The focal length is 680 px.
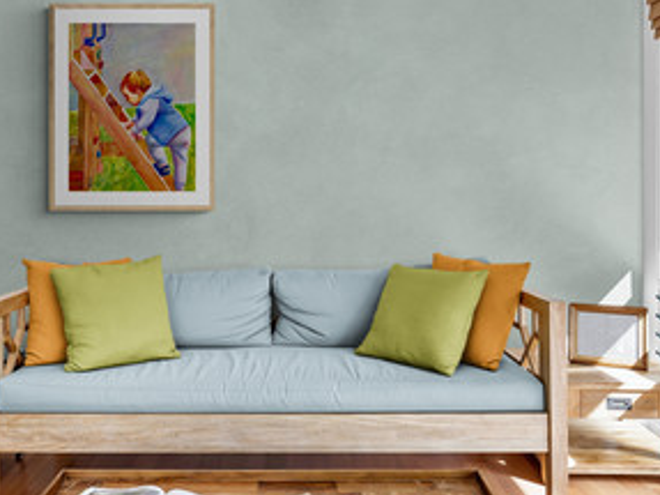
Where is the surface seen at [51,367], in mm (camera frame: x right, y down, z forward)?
(-1145, 487, 2754)

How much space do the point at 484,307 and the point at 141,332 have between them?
4.76ft

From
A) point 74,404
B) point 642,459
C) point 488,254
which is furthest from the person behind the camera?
point 488,254

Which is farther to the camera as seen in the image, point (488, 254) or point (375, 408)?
point (488, 254)

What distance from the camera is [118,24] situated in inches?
131

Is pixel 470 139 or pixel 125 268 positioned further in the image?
pixel 470 139

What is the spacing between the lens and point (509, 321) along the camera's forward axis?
2906 mm

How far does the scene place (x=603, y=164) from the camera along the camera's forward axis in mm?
3560

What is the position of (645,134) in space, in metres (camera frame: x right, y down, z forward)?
(1.59, -0.58, 3.55)

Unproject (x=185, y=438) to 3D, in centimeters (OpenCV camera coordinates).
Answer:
(-56, 72, 261)

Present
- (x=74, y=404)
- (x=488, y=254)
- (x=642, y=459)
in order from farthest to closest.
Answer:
1. (x=488, y=254)
2. (x=642, y=459)
3. (x=74, y=404)

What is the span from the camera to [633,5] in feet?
11.5

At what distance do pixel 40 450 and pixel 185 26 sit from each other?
208 cm

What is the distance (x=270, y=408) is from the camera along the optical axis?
2.65 metres

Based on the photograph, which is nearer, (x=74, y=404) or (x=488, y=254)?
(x=74, y=404)

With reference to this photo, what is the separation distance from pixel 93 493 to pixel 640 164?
3.02m

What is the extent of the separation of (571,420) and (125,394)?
2.07 meters

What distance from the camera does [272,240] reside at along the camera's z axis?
3.52m

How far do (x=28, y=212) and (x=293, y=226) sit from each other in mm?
1367

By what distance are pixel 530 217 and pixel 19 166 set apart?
264cm

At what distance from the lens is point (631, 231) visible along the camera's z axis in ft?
11.8

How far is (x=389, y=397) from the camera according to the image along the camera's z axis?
8.73 feet

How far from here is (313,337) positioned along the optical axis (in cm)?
325
